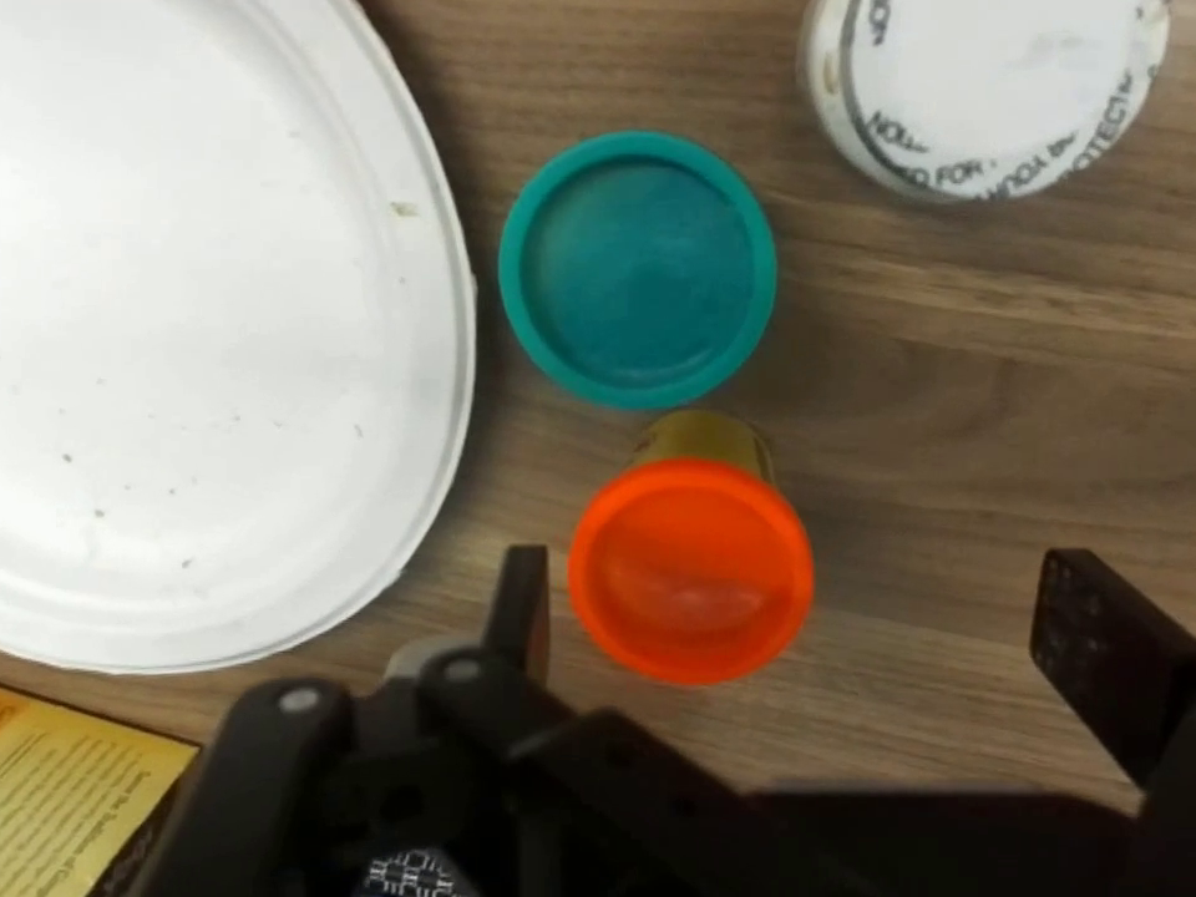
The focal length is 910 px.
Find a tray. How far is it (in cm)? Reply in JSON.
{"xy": [147, 310], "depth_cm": 23.8}
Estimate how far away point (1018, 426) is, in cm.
22.3
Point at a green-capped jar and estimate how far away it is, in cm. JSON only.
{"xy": [637, 269], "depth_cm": 16.8}
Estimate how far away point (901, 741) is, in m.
0.263
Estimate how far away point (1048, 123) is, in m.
0.121
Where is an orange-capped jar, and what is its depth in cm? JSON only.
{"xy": [687, 574], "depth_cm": 17.6}
